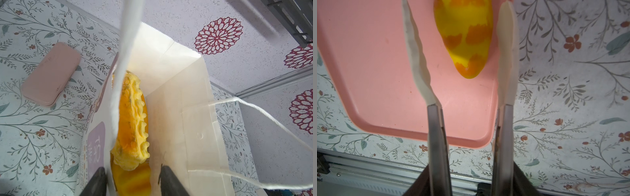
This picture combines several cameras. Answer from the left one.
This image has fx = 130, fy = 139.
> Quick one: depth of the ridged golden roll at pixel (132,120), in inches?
Roughly 7.5 in.
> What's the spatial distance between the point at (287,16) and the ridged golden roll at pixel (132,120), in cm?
That's roughly 50.9 cm.
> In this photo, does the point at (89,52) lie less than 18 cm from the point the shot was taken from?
no
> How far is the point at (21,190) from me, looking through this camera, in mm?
About 213 mm from the camera.
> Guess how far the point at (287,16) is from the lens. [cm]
Depth: 42.5 cm.
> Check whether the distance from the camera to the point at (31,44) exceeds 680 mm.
no
